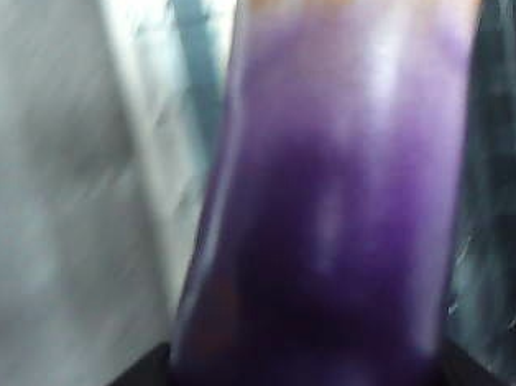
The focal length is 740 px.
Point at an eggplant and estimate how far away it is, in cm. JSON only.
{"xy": [326, 289], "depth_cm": 9.3}
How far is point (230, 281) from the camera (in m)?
0.095
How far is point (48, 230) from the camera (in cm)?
25.8
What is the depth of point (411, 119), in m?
0.097
